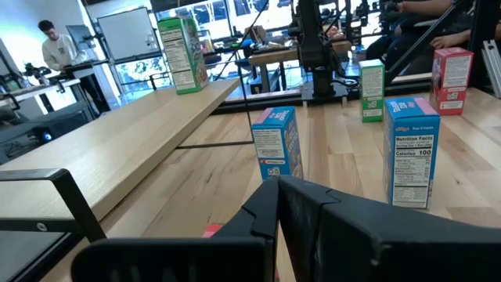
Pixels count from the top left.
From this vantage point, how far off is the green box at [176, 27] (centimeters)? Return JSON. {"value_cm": 41}
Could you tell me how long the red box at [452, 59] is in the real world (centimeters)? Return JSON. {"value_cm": 13}
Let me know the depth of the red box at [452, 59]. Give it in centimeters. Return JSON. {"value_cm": 47}
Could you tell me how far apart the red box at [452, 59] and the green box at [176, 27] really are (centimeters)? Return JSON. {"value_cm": 50}
